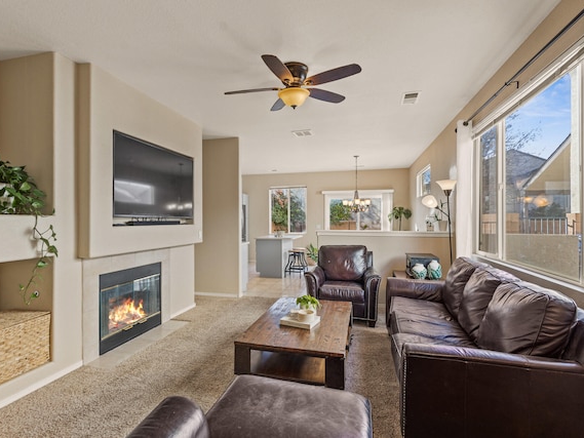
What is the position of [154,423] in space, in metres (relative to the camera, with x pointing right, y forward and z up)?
(-0.46, 1.03, -0.68)

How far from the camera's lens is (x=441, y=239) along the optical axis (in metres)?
4.70

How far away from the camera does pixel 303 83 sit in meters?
2.71

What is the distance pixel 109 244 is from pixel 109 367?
1132 millimetres

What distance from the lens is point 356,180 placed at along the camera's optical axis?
928cm

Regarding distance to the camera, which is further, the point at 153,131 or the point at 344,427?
the point at 153,131

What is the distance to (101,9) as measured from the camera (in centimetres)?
209

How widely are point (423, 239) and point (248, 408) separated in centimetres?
411

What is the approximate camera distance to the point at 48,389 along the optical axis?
2428 millimetres

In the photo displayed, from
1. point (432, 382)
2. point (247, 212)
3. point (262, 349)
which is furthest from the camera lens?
point (247, 212)

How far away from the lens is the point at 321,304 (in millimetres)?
3336

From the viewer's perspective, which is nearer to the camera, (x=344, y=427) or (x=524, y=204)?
(x=344, y=427)

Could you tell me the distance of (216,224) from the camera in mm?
5401

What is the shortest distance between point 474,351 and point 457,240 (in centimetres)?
246

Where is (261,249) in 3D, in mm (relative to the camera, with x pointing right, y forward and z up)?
(-740, 7367, -727)

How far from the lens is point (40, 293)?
8.60ft

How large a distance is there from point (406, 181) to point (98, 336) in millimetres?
8136

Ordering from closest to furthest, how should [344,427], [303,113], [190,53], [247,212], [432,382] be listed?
[344,427] < [432,382] < [190,53] < [303,113] < [247,212]

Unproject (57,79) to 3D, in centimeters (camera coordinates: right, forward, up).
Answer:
(-203, 265, 121)

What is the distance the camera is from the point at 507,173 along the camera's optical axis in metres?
3.15

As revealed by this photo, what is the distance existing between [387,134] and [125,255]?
4.37m

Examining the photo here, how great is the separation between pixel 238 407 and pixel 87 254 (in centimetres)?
221

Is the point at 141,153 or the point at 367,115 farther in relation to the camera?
the point at 367,115
